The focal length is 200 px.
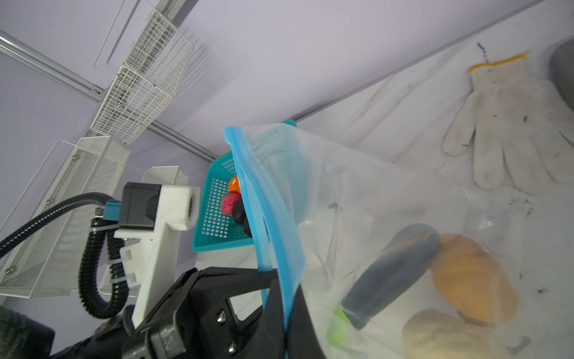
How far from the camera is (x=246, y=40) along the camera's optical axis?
1.488 ft

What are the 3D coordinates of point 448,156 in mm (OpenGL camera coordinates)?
(279, 27, -340)

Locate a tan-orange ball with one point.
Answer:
(471, 280)

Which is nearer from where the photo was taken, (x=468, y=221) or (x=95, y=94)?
(x=468, y=221)

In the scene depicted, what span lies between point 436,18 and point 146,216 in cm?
55.8

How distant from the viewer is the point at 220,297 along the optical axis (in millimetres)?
140

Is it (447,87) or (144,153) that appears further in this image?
(144,153)

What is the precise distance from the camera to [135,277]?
14.6 centimetres

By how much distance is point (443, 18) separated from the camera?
388 millimetres

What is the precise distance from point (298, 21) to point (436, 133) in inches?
13.28

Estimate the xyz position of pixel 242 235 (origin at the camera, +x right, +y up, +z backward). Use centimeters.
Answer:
(-12.0, -16.8, -58.7)

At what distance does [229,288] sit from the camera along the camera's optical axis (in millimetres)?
143

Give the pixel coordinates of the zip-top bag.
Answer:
[357, 186]

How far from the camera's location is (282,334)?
6.4 centimetres

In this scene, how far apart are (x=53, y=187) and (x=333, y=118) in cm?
71.2

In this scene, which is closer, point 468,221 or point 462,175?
point 468,221

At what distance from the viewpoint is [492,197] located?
0.287 m

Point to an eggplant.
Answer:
(395,273)

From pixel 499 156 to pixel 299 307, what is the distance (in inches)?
15.27

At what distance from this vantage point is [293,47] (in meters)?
0.458
